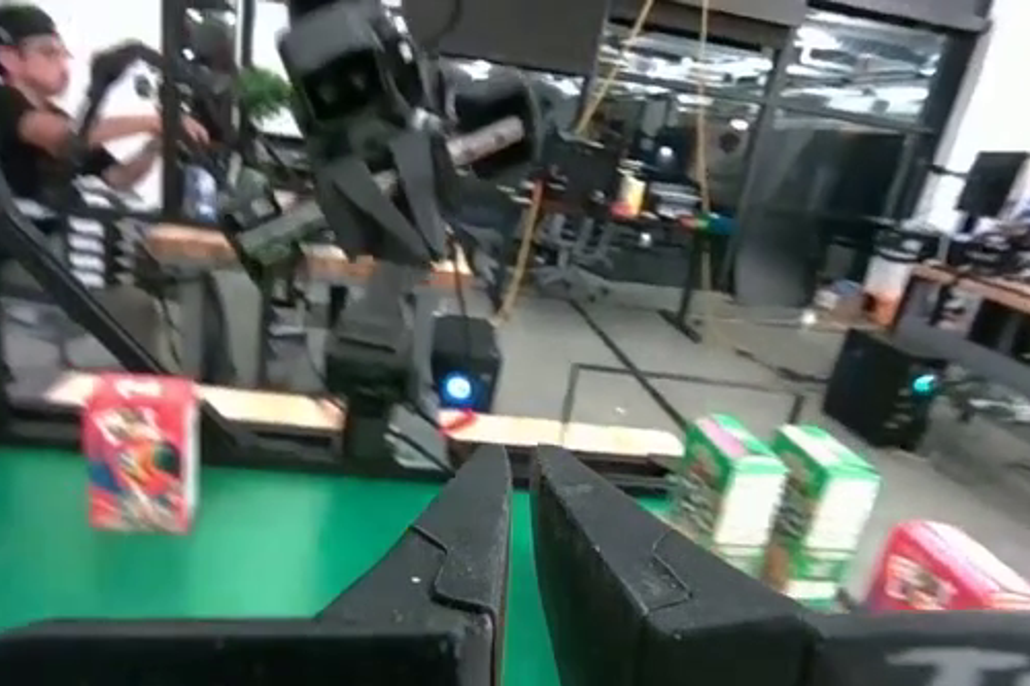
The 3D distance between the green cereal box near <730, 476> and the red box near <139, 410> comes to 42.8 cm.
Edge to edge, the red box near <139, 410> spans 8.2 cm.
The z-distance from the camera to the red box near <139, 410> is 50.6 cm.
